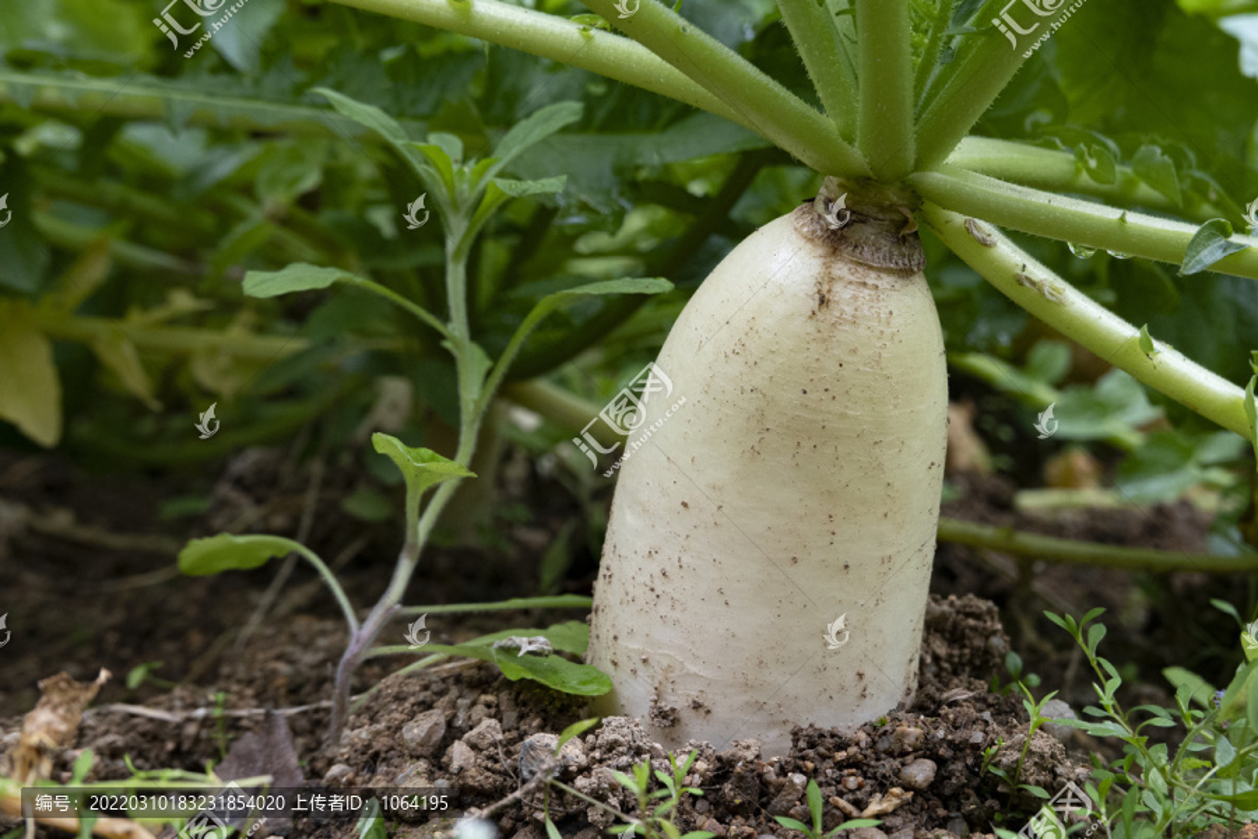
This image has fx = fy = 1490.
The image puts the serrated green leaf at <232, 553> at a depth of 0.363 m.
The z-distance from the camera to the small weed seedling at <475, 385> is 0.356 m.
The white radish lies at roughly 0.331 m from the camera.
